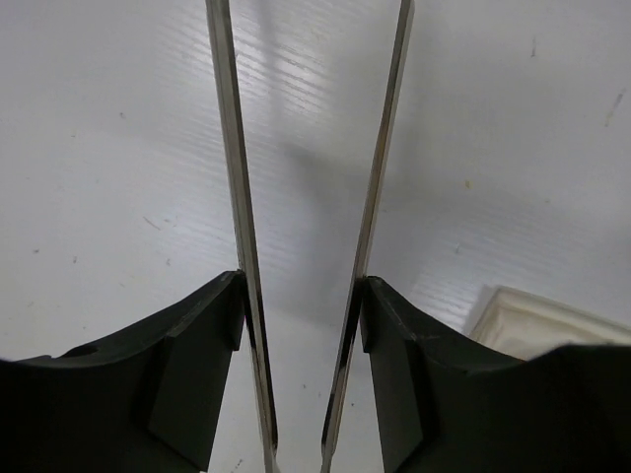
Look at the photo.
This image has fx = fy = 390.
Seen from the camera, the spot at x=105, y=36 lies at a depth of 18.1 centimetres.
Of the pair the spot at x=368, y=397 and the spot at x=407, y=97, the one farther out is the spot at x=368, y=397.
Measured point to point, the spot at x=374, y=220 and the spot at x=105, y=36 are 15.7 centimetres apart.
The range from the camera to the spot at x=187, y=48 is 18.0 centimetres.
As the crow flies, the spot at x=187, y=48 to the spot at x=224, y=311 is 12.9 centimetres.
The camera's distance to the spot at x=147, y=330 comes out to 9.0 centimetres.
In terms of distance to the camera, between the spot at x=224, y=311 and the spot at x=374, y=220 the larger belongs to the spot at x=374, y=220.
